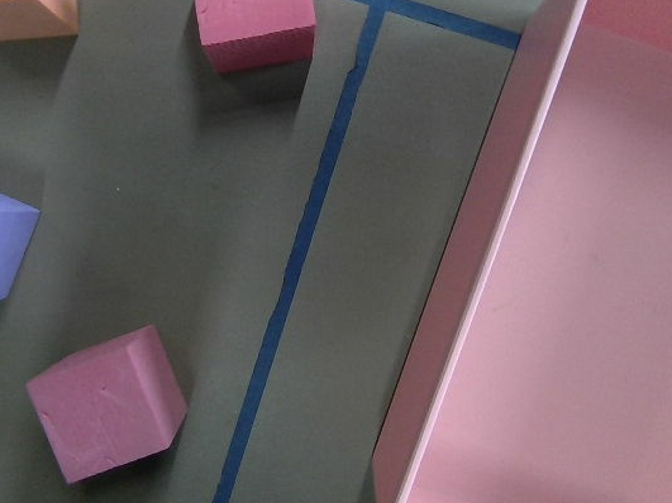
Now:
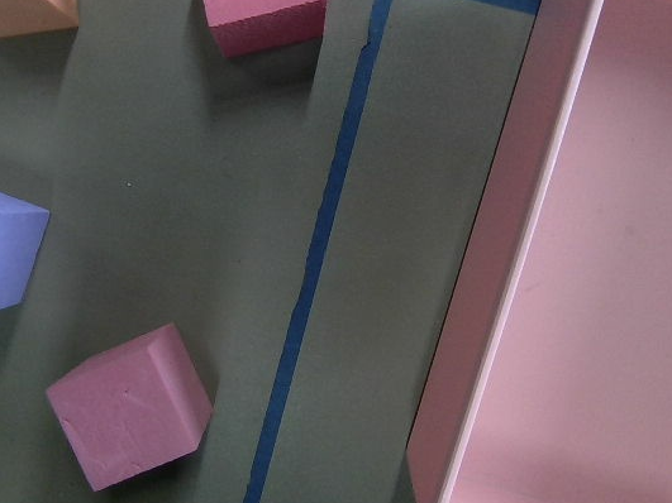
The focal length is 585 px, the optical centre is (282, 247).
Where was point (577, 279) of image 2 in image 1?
[542, 302]
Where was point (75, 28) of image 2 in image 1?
[74, 36]
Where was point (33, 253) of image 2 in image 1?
[22, 250]
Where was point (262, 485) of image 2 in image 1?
[232, 486]
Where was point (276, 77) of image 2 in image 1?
[265, 94]
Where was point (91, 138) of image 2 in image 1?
[84, 142]
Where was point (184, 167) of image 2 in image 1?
[172, 175]
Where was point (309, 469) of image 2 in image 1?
[278, 472]
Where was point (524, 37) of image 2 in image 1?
[502, 69]
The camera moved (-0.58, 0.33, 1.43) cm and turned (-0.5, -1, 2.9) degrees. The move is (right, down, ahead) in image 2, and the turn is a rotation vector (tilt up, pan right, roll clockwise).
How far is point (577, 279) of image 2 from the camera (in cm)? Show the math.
Match in image 1: (542, 302)
Lens distortion: small
With the camera's turn undone = (542, 302) rotated by (0.5, 1, -2.9) degrees = (556, 284)
Shift in x = 556 - 577 = -21 px
Pixels from centre = 556 - 282 = 274 px
Depth = (focal length × move right - pixels from centre × move ahead) / shift = (585 × (-0.58) - 274 × 1.43) / (-21) = (-339.3 - 391.82) / (-21) = -731.12 / (-21) = 34.8 cm
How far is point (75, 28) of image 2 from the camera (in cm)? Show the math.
Match in image 1: (74, 36)
Lens distortion: small
With the camera's turn undone = (74, 36) rotated by (0.5, 1, -2.9) degrees = (74, 42)
Shift in y = 42 - 28 = 14 px
Pixels from centre = 42 - 247 = -205 px
Depth = (focal length × move down - pixels from centre × move ahead) / shift = (585 × 0.33 - (-205) × 1.43) / 14 = (193.05 - (-293.15)) / 14 = 486.2 / 14 = 34.7 cm
